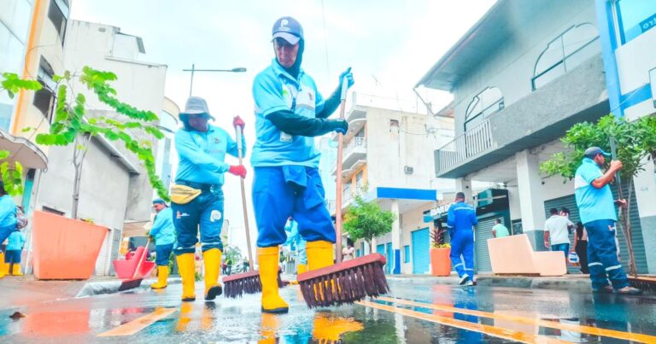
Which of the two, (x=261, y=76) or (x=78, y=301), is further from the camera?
(x=78, y=301)

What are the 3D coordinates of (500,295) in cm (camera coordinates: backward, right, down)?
(-491, 190, 137)

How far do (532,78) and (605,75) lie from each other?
3.96 meters

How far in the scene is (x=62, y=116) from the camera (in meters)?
6.53

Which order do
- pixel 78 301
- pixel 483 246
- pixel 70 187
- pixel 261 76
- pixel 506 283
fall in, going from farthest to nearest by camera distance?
1. pixel 483 246
2. pixel 70 187
3. pixel 506 283
4. pixel 78 301
5. pixel 261 76

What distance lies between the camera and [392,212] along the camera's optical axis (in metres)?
23.8

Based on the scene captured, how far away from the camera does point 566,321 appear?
2.29 metres

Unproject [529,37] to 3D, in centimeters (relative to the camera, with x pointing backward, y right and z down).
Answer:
(-1463, 663, -445)

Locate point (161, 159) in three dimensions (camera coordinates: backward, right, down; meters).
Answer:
(-33.00, -12.42, -0.95)

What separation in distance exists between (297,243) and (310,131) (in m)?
9.23

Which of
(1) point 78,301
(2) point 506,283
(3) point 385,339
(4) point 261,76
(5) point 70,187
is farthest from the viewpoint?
(5) point 70,187

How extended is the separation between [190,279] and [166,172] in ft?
108

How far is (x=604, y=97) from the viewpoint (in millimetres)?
10547

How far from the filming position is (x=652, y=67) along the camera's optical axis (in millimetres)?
9203

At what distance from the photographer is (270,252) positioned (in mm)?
3074

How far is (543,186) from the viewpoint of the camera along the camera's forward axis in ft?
47.1

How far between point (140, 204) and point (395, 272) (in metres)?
14.8

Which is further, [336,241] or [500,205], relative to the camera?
[500,205]

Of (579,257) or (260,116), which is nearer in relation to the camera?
(260,116)

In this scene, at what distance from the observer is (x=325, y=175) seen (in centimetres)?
4841

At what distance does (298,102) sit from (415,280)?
10.5 metres

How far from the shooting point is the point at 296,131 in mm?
3025

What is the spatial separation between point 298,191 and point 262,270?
0.60m
